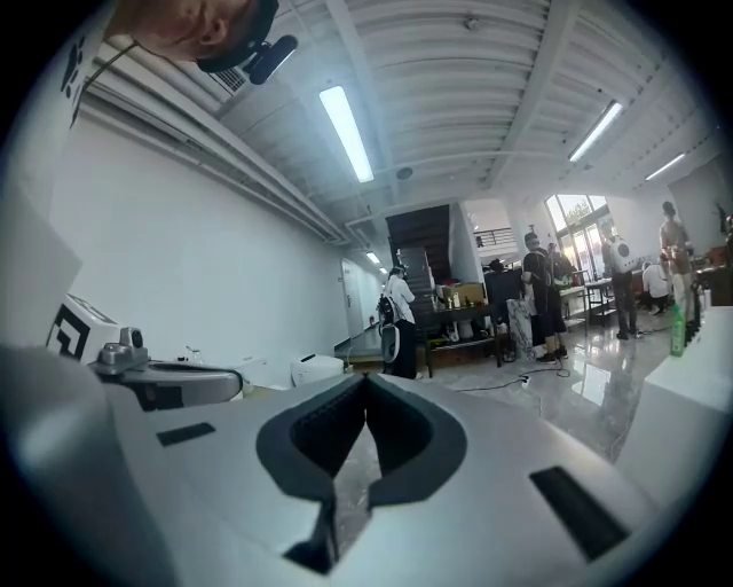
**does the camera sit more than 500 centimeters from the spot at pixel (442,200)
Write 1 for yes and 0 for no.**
0

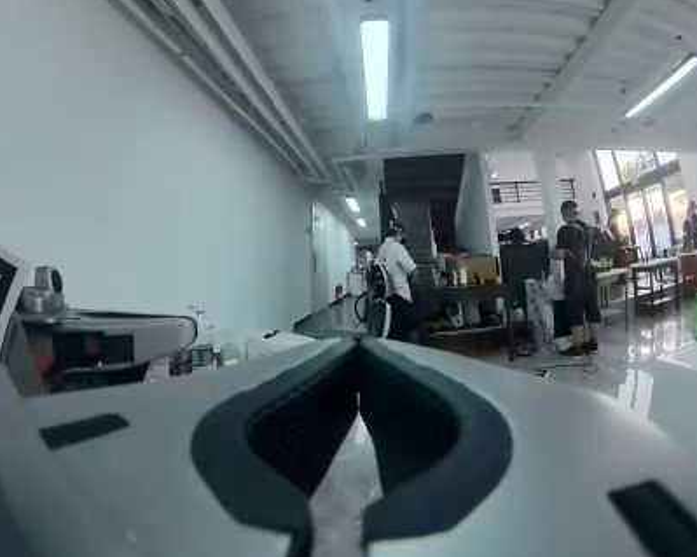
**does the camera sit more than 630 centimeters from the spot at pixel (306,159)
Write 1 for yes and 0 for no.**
0

